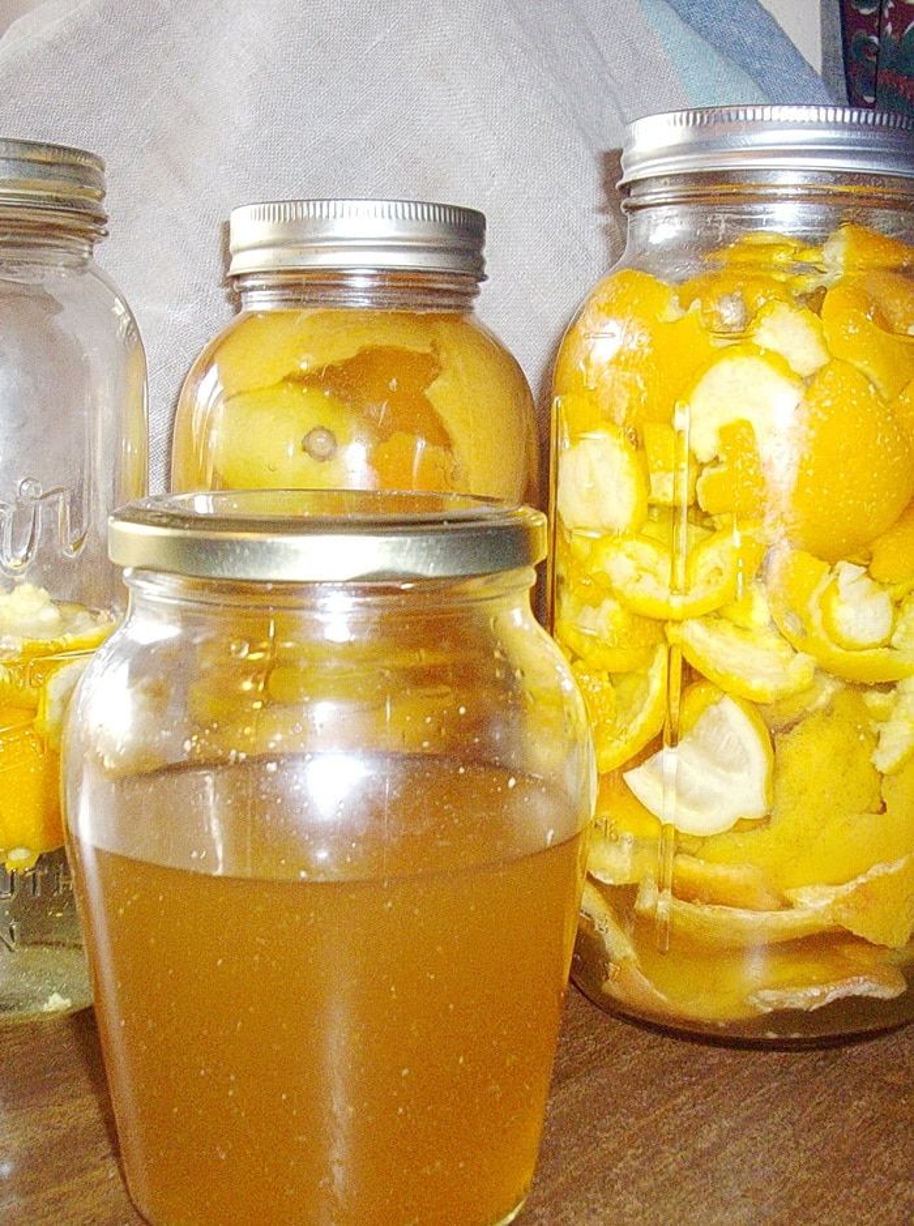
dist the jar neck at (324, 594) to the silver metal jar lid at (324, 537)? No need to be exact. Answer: 2 centimetres
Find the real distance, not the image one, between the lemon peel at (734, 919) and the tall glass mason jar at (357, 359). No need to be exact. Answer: 17 centimetres
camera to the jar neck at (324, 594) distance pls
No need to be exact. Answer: 46 centimetres
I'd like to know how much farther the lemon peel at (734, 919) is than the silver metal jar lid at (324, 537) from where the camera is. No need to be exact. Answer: 11 centimetres
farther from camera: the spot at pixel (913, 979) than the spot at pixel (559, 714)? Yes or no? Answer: yes
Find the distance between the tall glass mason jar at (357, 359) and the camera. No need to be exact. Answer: 60 centimetres
